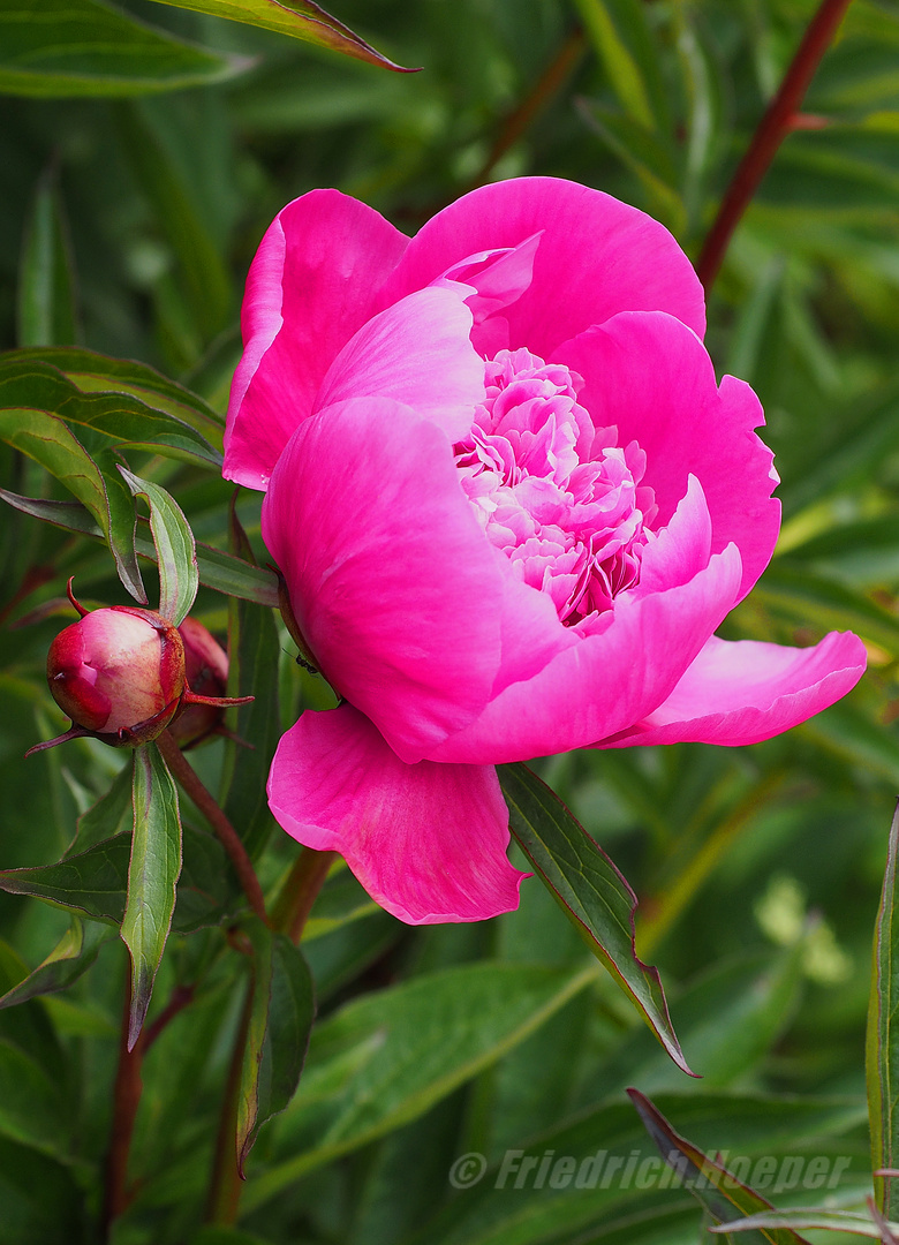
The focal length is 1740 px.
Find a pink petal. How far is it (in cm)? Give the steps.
Location: (387, 568)
Edges: (335, 406), (439, 740)
Apparent span = sqrt((439 - 335)**2 + (740 - 406)**2) = 350 px
True span ~ 5.2 cm
Distance from the camera = focal length * true span / apparent span = 1740 * 5.2 / 350 = 25.9 cm
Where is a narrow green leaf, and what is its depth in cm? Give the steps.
Location: (254, 715)
Edges: (232, 506), (254, 857)
Apparent span = sqrt((254 - 232)**2 + (857 - 506)**2) = 352 px
True span ~ 6.1 cm
Distance from the camera = focal length * true span / apparent span = 1740 * 6.1 / 352 = 30.2 cm
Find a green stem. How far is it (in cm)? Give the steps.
Location: (293, 927)
Edges: (211, 1222), (311, 849)
Apparent span = sqrt((311 - 211)**2 + (1222 - 849)**2) = 386 px
True span ~ 6.9 cm
Distance from the camera = focal length * true span / apparent span = 1740 * 6.9 / 386 = 31.1 cm
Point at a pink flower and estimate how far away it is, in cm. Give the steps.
Location: (499, 517)
Edges: (480, 193), (514, 905)
Apparent span = sqrt((514 - 480)**2 + (905 - 193)**2) = 713 px
True span ~ 11.2 cm
Distance from the camera = focal length * true span / apparent span = 1740 * 11.2 / 713 = 27.3 cm
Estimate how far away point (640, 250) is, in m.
0.287
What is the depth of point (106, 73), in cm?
37.6
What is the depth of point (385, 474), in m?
0.252
